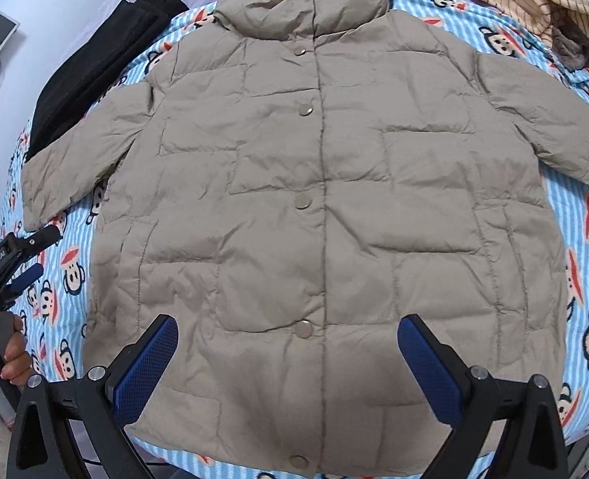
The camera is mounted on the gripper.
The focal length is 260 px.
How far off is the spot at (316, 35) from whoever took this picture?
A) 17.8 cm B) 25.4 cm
B
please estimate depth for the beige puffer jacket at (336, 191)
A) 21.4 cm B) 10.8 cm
A
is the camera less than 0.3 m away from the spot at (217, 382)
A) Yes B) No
A
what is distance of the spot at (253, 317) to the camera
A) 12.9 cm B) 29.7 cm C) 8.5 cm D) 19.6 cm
D
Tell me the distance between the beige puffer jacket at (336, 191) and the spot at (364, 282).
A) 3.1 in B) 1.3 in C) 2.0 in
A
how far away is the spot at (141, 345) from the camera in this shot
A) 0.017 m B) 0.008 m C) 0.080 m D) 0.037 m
C
